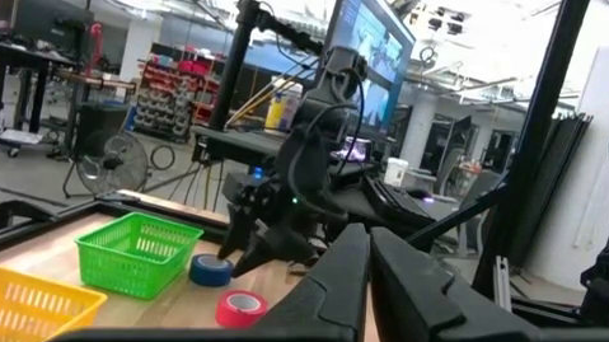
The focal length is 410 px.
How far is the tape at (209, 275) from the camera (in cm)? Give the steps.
Actual size: about 5.8 cm
Edge pixels: (190, 267), (230, 274)
Apparent size = sqrt((230 - 190)^2 + (274 - 267)^2) = 41 px
Distance from the camera = focal length * actual size / apparent size = 410 * 5.8 / 41 = 58.0 cm
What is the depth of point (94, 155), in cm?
303.2
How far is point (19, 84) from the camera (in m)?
3.35
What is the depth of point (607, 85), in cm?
333.9
